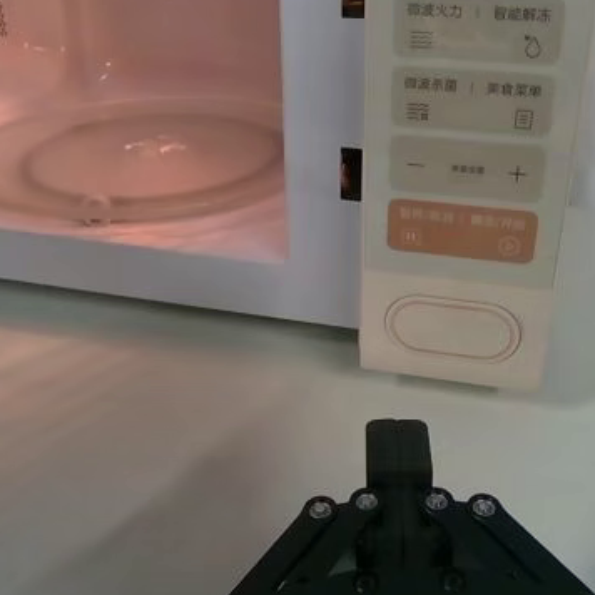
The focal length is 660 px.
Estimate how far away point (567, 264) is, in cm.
41.8
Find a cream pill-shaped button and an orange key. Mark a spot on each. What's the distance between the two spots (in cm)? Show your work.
Cream pill-shaped button: at (452, 328), depth ≈ 27.6 cm
Orange key: at (462, 231), depth ≈ 25.7 cm
Offset across the image ≈ 4.1 cm
Depth offset = 27.6 - 25.7 = 1.9 cm
Distance = sqrt(offset across the image^2 + depth offset^2) = sqrt(4.1^2 + 1.9^2) = 4.5 cm
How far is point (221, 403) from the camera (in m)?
0.293
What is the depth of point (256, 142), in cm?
46.5
